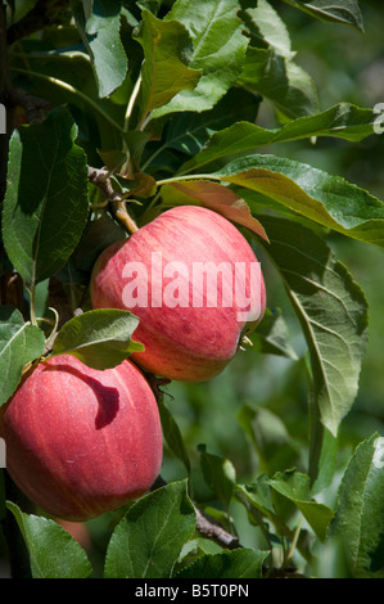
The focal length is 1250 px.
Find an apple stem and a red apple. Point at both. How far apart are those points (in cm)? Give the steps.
Apple stem: pixel (112, 198), depth ≈ 53.4 cm
Red apple: pixel (183, 291), depth ≈ 50.5 cm
Offset across the image ≈ 5.0 cm
Depth offset = 53.4 - 50.5 = 2.9 cm
Straight-line distance = √(offset across the image² + depth offset²) = √(5.0² + 2.9²) = 5.8 cm
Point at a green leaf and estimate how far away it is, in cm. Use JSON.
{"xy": [321, 314], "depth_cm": 58.2}
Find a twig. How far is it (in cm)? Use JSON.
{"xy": [207, 524], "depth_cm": 59.4}
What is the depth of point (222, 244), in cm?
51.4
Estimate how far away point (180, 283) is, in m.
0.504
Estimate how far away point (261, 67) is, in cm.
58.9
